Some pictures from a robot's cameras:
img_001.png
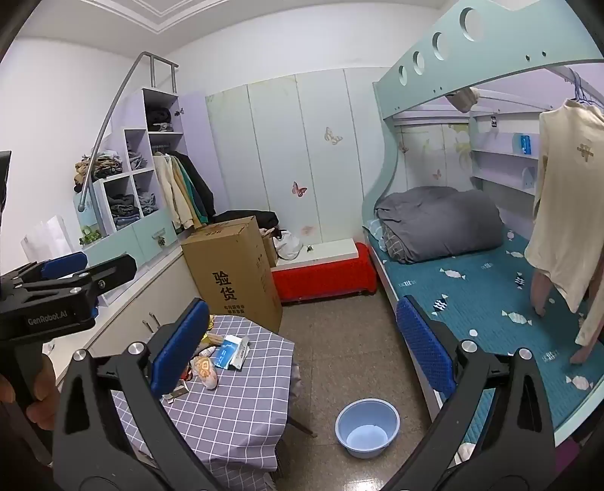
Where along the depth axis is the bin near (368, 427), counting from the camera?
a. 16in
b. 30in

b

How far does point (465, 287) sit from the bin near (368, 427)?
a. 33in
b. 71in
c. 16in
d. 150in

a

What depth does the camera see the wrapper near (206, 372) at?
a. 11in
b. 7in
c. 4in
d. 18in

d

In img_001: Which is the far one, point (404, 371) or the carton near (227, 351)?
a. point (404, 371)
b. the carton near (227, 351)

a

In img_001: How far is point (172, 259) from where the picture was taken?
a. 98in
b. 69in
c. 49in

c

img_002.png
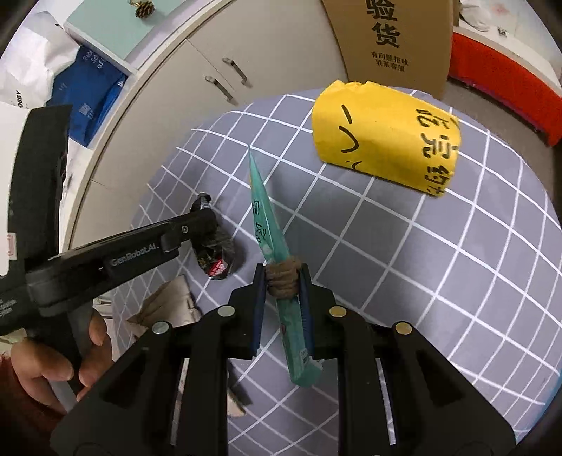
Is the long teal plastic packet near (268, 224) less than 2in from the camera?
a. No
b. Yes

a

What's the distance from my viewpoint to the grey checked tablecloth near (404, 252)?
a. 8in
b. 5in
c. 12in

b

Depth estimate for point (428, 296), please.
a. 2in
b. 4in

b

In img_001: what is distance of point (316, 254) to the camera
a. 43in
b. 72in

b

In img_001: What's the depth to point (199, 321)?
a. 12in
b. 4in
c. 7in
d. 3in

b

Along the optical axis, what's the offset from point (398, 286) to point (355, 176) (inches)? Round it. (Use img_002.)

1in

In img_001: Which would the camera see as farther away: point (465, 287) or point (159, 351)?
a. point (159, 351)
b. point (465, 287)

b

